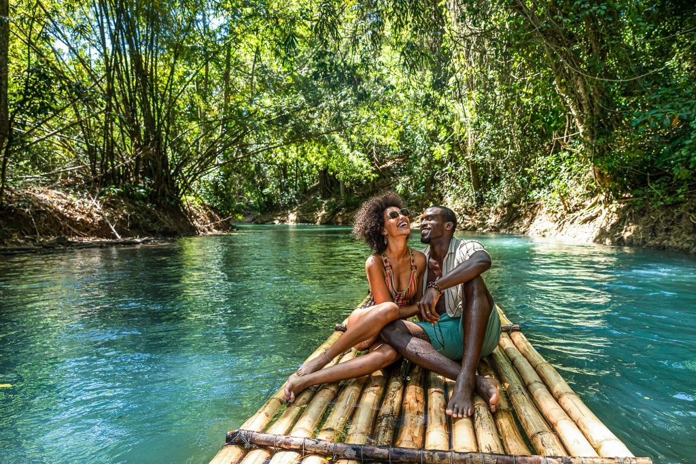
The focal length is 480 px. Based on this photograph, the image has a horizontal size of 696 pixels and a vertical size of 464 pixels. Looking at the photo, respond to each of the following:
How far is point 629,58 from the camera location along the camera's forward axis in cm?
849

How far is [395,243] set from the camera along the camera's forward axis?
2973mm

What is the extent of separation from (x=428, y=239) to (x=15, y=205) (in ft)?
33.3

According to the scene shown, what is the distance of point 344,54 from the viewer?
7.30 m

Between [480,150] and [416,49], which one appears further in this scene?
[480,150]

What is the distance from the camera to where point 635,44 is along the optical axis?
8.91 meters

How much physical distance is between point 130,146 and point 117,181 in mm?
1309

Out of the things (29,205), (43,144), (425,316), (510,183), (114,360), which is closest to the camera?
(425,316)

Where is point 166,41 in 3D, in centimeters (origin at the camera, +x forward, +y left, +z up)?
(1226, 460, 484)

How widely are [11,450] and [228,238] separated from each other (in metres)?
12.9

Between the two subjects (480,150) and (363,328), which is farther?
(480,150)

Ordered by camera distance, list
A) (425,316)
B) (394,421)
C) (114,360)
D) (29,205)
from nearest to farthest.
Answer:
(394,421) → (425,316) → (114,360) → (29,205)

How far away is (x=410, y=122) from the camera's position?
1645cm

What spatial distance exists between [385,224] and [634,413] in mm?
1694

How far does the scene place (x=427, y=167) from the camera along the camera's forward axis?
19.8 meters

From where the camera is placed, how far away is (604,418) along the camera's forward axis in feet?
8.29

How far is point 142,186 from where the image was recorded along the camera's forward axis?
13305 millimetres

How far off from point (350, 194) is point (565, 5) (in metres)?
18.9

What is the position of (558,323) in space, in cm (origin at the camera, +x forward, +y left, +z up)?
(442, -193, -84)

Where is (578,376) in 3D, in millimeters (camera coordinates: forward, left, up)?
(3104, -1482, -928)

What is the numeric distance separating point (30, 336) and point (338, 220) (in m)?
22.1

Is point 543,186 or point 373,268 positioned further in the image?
point 543,186

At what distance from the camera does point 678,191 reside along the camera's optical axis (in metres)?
9.11
